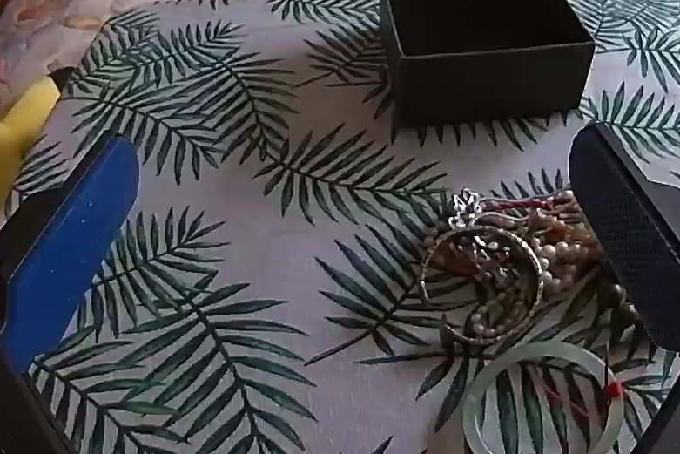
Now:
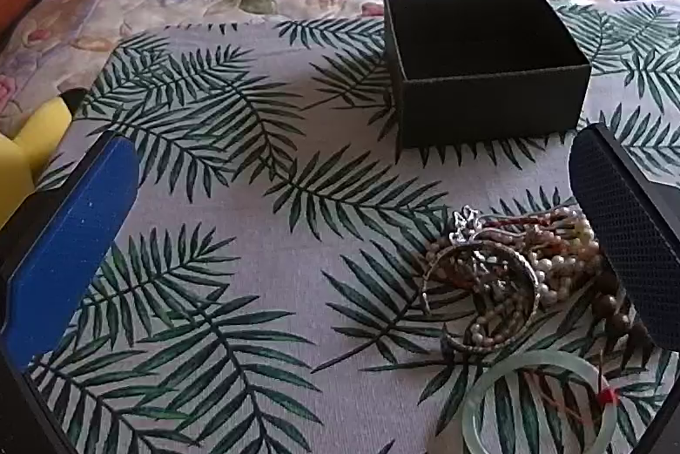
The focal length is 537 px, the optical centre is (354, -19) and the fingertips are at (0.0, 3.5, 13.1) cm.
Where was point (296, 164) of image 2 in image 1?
[288, 144]
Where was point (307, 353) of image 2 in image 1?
[300, 344]
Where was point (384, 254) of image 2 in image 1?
[380, 239]
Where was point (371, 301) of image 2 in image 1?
[367, 289]
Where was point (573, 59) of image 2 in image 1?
[576, 36]
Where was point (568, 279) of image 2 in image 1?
[572, 266]
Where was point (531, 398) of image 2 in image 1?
[535, 392]
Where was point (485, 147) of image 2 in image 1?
[485, 127]
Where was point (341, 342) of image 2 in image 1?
[336, 332]
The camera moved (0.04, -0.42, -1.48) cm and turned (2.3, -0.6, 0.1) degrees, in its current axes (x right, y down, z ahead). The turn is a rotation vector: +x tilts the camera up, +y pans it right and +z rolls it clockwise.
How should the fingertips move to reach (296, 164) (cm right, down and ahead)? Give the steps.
Same point in image 1: (288, 144)
Lens distortion: small
Without the rotation = (288, 144) rotated by (-2.3, 0.6, -0.1) degrees = (293, 168)
Disparity in y = 168 - 164 = 4 px, too small to triangulate
Depth ~ 33.4 cm
Right of the camera ~ -3.8 cm
Down from the camera ~ 11.9 cm
From the fingertips = (right, down, depth) - fingertips = (-3.8, 11.9, 33.4) - (0.0, 3.5, 13.1) = (-3.8, 8.4, 20.3) cm
Between the fingers? no
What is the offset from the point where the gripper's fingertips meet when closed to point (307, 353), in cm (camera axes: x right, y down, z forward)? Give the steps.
Same point in image 1: (300, 344)
Lens distortion: too large to triangulate
Depth ~ 21.1 cm
Right of the camera ~ -2.2 cm
Down from the camera ~ 17.8 cm
From the fingertips = (right, down, depth) - fingertips = (-2.2, 17.8, 21.1) - (0.0, 3.5, 13.1) = (-2.2, 14.3, 8.0) cm
Between the fingers? no
